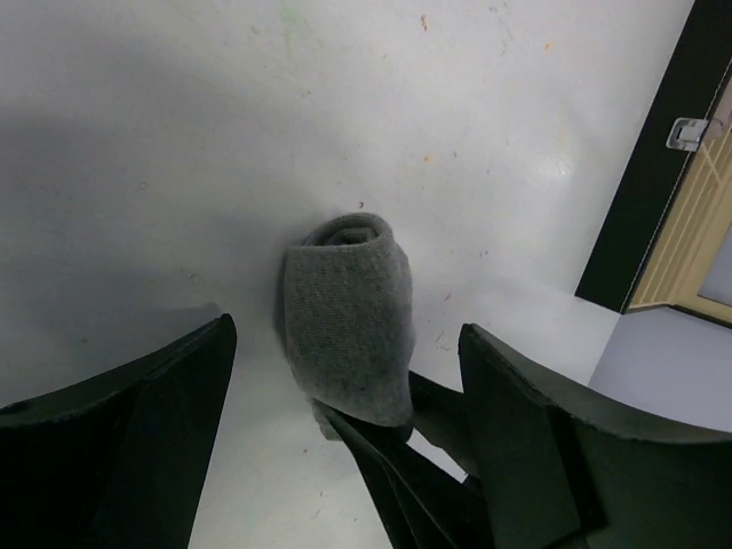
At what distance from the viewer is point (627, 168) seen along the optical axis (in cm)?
41.6

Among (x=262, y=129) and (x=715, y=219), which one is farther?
(x=715, y=219)

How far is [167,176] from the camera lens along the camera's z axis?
128 millimetres

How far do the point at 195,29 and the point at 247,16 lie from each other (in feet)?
0.055

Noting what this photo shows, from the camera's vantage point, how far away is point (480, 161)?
24.0 centimetres

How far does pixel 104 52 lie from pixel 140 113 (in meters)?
0.016

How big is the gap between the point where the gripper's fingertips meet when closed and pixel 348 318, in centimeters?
1.0

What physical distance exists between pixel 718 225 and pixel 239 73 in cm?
66.8

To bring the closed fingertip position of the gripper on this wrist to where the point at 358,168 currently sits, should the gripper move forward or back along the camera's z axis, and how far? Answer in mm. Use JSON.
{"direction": "forward", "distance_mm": 30}

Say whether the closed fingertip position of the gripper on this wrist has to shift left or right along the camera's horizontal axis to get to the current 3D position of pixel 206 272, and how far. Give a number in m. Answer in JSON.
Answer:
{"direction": "left", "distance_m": 0.047}

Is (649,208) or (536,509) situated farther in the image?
(649,208)

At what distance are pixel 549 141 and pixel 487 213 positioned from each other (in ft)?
0.236

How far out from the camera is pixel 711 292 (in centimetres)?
59.6

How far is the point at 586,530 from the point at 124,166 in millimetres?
131

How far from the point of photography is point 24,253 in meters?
0.110

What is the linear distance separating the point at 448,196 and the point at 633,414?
16.7 cm

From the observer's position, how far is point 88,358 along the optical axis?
131 millimetres

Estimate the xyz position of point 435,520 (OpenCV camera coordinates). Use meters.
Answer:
(0.023, 0.078, 0.143)

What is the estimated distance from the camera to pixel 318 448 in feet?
0.760

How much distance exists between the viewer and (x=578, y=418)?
71mm

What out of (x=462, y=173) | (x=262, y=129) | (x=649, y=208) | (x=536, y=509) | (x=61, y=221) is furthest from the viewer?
(x=649, y=208)

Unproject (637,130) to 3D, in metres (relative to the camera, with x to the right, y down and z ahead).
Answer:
(0.249, -0.134, 0.404)

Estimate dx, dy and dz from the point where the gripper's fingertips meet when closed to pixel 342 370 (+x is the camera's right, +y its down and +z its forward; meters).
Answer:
(-0.002, 0.016, 0.014)

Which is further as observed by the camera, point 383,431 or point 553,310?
point 553,310

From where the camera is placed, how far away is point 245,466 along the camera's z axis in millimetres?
196

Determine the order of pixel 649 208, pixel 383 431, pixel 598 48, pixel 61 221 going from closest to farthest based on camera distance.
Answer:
pixel 61 221 < pixel 383 431 < pixel 598 48 < pixel 649 208

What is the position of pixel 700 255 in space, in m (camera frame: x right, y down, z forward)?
(0.447, -0.029, 0.589)
